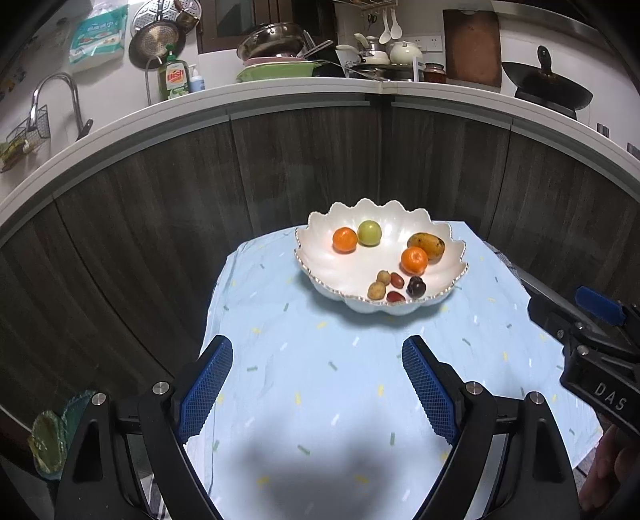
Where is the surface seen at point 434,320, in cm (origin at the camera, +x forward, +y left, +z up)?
(32.6, -17.2, -7.0)

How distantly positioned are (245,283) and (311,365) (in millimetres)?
191

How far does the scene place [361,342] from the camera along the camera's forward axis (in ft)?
1.02

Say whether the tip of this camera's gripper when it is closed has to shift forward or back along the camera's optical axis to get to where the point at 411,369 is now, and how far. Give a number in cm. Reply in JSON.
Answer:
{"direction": "back", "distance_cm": 3.1}

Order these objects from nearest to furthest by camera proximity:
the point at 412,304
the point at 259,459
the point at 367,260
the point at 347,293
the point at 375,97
the point at 259,459 → the point at 412,304 → the point at 347,293 → the point at 367,260 → the point at 375,97

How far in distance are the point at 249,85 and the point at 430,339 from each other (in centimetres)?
53.3

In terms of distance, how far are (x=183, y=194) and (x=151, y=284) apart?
213mm

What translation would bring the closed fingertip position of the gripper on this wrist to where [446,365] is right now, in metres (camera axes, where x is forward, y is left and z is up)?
(-0.048, -0.051, -0.002)

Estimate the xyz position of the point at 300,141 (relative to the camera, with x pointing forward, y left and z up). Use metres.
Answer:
(0.510, 0.039, 0.300)

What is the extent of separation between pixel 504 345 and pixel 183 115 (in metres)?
0.64

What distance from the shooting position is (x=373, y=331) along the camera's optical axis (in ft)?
1.06

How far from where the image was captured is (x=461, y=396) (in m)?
0.07

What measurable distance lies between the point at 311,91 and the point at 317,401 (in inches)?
22.51

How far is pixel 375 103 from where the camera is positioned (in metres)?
0.56

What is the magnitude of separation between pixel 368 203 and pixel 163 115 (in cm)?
43.3

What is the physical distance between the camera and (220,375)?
93mm

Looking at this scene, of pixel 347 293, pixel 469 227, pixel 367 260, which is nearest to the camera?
pixel 347 293

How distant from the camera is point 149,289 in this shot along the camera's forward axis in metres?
0.46

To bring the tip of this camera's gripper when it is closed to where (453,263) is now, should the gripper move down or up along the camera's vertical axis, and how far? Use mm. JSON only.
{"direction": "up", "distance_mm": 49}

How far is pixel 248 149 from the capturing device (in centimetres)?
45.3

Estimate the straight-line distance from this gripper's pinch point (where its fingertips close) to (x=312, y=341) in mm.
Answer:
196

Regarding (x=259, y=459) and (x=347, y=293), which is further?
(x=347, y=293)

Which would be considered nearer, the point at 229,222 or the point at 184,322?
the point at 229,222

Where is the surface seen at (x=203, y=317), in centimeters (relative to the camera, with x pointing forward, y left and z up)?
(59.0, 30.0, -11.9)

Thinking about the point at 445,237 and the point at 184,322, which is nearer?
the point at 445,237

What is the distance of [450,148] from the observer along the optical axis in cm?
47.9

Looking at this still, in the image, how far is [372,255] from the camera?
439mm
